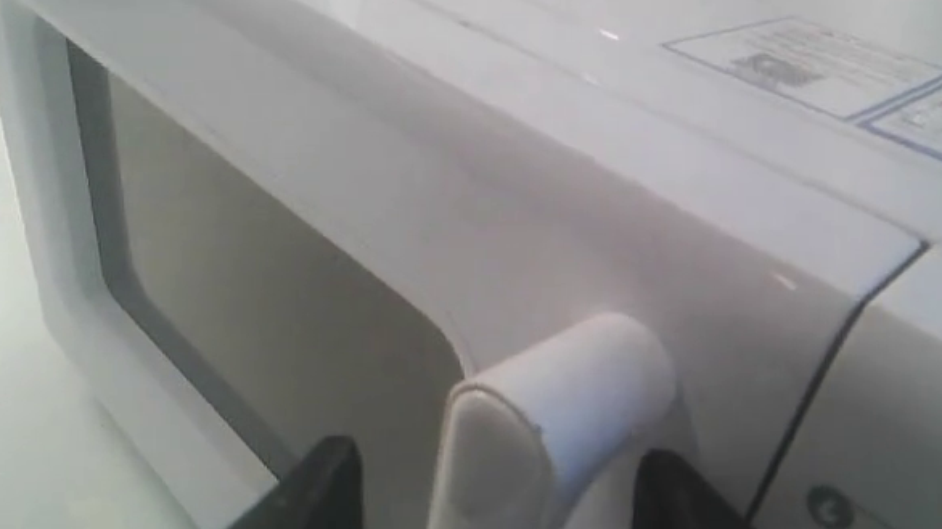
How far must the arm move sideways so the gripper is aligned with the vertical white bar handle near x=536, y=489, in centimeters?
0.5 cm right.

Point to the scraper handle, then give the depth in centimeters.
I can't tell, because I don't see any scraper handle.

